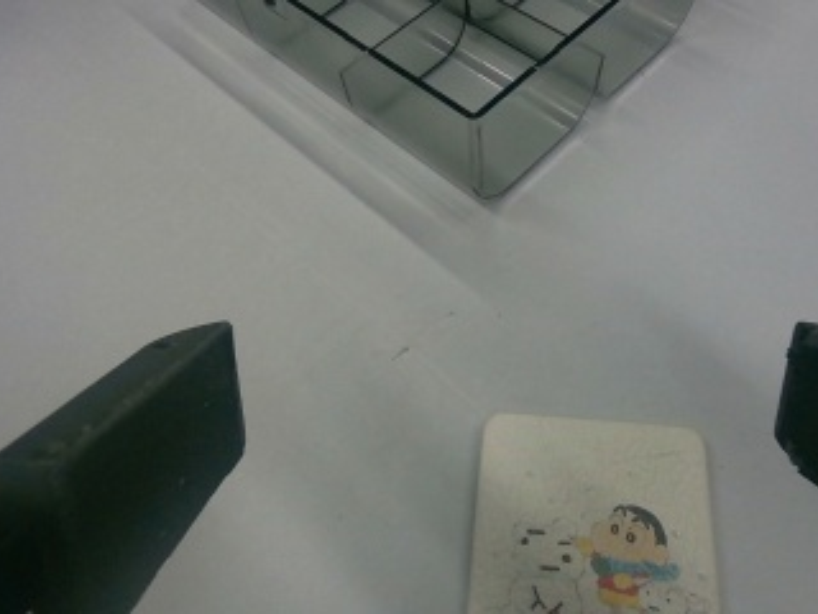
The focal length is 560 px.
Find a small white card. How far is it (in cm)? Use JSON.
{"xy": [596, 525], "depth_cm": 13.9}
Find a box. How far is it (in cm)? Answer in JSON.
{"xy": [481, 78], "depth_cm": 21.2}
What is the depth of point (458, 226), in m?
0.18
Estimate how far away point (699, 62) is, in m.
0.21
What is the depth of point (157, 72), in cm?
22.7
